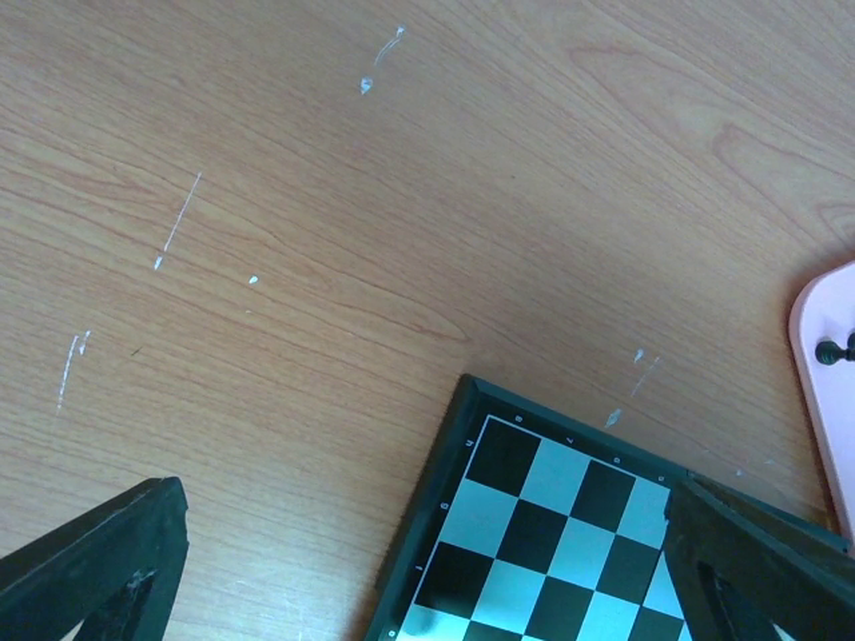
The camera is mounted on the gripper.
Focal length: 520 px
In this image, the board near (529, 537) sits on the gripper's right.
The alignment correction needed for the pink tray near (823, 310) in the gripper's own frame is 25.7 centimetres to the right and 6.2 centimetres down.
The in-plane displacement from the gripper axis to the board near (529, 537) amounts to 5.2 centimetres to the right and 13.6 centimetres down.
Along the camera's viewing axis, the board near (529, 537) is 26.2 centimetres out.
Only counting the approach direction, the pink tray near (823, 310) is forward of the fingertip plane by 23.7 centimetres.
